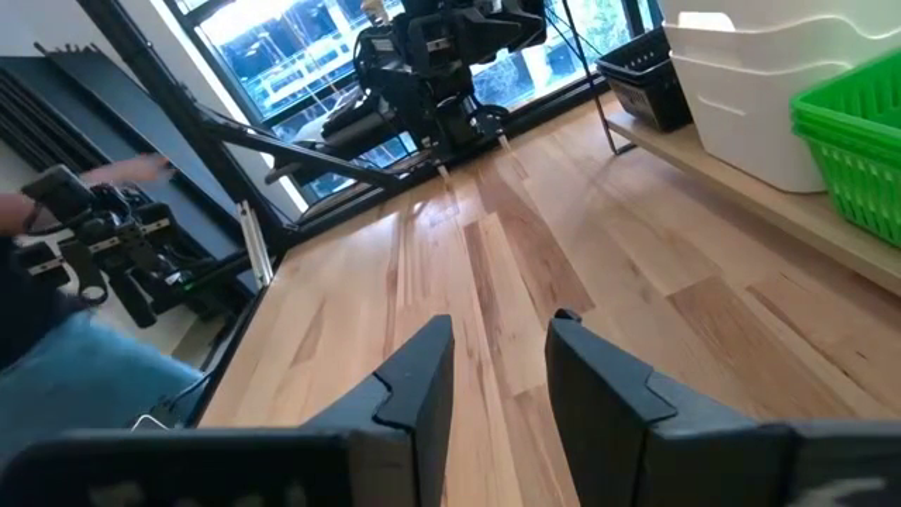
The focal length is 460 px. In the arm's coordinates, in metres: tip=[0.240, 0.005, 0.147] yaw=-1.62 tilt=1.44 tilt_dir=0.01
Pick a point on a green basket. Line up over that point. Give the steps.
Green basket: pixel (839, 135)
Spot straight below the gripper: below the picture
Offset right in the picture ≈ 0.150 m
Offset up in the picture ≈ 0.114 m
Picture right, in the arm's axes = (cos(yaw), sin(yaw)) = (cos(-1.62), sin(-1.62)) = (-0.049, -0.999)
Picture up, in the arm's axes = (-sin(yaw), cos(yaw)) = (0.999, -0.049)
Move = offset right × picture right + offset up × picture up = 0.150 × (-0.049, -0.999) + 0.114 × (0.999, -0.049) = (0.107, -0.155) m
Goal = tip + move = (0.240, 0.005) + (0.107, -0.155) = (0.347, -0.150) m
Length of the move = √(0.107² + (-0.155)²) = 0.188 m
Lined up before the move (within 0.02 m)? 0.188 ≥ 0.02, so no
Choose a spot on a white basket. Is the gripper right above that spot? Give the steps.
White basket: pixel (739, 99)
Spot straight below the gripper: below the picture
Offset right in the picture ≈ 0.149 m
Offset up in the picture ≈ 0.195 m
Picture right, in the arm's axes = (cos(yaw), sin(yaw)) = (cos(-1.62), sin(-1.62)) = (-0.049, -0.999)
Picture up, in the arm's axes = (-sin(yaw), cos(yaw)) = (0.999, -0.049)
Move = offset right × picture right + offset up × picture up = 0.149 × (-0.049, -0.999) + 0.195 × (0.999, -0.049) = (0.188, -0.158) m
Goal = tip + move = (0.240, 0.005) + (0.188, -0.158) = (0.428, -0.153) m
Length of the move = √(0.188² + (-0.158)²) = 0.246 m
Lined up (within 0.02 m)? 0.246 ≥ 0.02, so no
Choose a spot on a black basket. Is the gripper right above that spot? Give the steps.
Black basket: pixel (652, 83)
Spot straight below the gripper: below the picture
Offset right in the picture ≈ 0.141 m
Offset up in the picture ≈ 0.318 m
Picture right, in the arm's axes = (cos(yaw), sin(yaw)) = (cos(-1.62), sin(-1.62)) = (-0.049, -0.999)
Picture up, in the arm's axes = (-sin(yaw), cos(yaw)) = (0.999, -0.049)
Move = offset right × picture right + offset up × picture up = 0.141 × (-0.049, -0.999) + 0.318 × (0.999, -0.049) = (0.311, -0.156) m
Goal = tip + move = (0.240, 0.005) + (0.311, -0.156) = (0.551, -0.151) m
Length of the move = √(0.311² + (-0.156)²) = 0.348 m
Lined up (within 0.02 m)? 0.348 ≥ 0.02, so no
